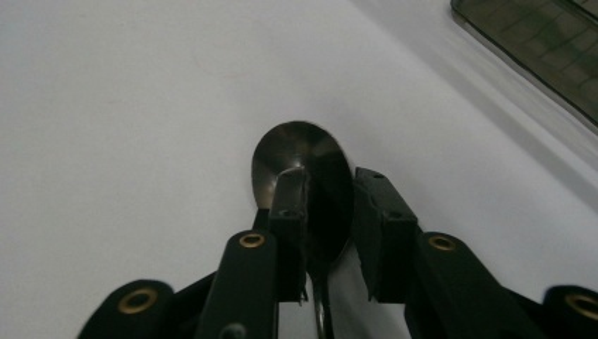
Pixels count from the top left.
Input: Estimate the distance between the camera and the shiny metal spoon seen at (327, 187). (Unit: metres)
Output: About 0.093 metres
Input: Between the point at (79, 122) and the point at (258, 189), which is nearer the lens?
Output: The point at (258, 189)
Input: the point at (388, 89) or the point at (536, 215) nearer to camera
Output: The point at (536, 215)
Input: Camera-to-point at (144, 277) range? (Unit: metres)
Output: About 0.103 metres
